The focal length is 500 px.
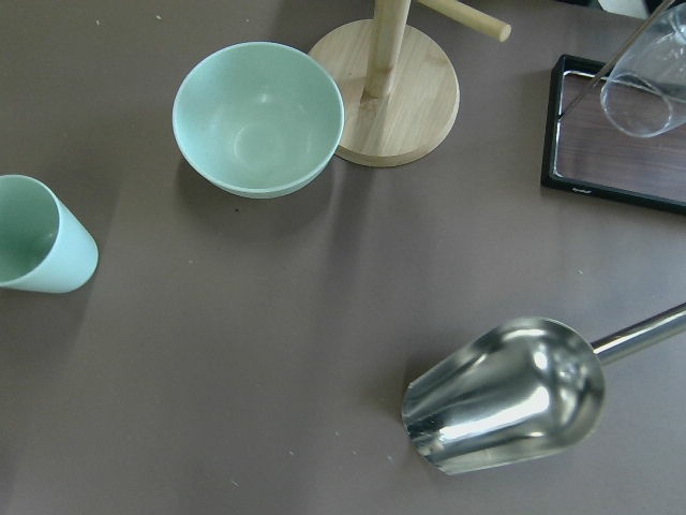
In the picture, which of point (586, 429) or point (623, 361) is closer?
point (586, 429)

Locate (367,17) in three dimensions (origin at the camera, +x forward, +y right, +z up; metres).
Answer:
(0.485, 0.022, 0.233)

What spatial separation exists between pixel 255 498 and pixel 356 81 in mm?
358

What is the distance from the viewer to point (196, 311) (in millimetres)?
401

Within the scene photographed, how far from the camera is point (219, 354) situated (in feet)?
1.290

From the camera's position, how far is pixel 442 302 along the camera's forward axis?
413mm

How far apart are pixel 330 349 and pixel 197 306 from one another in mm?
113

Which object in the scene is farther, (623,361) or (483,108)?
(483,108)

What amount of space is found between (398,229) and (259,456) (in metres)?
0.213

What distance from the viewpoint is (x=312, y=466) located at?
37.5cm

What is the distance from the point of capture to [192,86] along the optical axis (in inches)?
15.67

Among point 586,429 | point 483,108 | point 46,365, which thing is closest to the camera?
point 586,429

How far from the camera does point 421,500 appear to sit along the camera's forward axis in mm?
372

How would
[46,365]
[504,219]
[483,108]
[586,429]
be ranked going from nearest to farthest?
[586,429], [46,365], [504,219], [483,108]

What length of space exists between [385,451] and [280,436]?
0.267 feet

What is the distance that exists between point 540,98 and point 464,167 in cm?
10.8

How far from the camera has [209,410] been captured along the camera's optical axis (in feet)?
1.252

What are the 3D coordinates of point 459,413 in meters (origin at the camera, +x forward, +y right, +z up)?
(0.370, 0.086, -0.118)

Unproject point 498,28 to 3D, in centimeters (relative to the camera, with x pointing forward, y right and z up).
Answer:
(31.4, 9.8, 14.4)

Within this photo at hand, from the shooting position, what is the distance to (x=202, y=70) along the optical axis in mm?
399

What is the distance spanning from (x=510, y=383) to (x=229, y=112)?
1.052ft

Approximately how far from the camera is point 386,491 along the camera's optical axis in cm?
37.2

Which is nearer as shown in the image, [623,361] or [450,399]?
[450,399]
